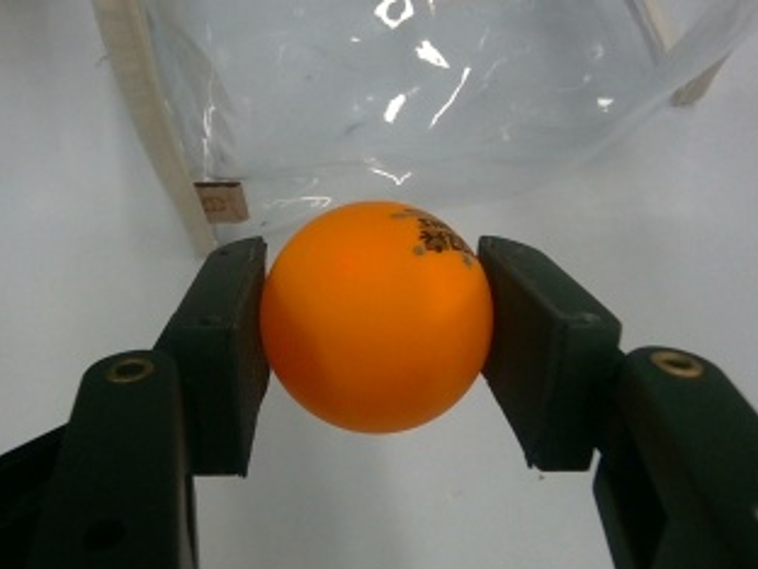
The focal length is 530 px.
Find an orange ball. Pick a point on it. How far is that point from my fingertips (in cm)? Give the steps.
Where the fingertips would meet: at (376, 322), depth ≈ 11.2 cm
Orange ball: at (377, 317), depth ≈ 8.4 cm
Forward = object depth - fingertip depth = 8.4 - 11.2 = -2.8 cm
Right of the fingertips ≈ -0.2 cm
Down from the fingertips ≈ -0.2 cm
Distance = √(forward² + right² + down²) = √((-2.8)² + (-0.2)² + (-0.2)²) = 2.8 cm
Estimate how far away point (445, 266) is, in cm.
8.8
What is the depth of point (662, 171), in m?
0.243
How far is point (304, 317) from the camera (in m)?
0.088
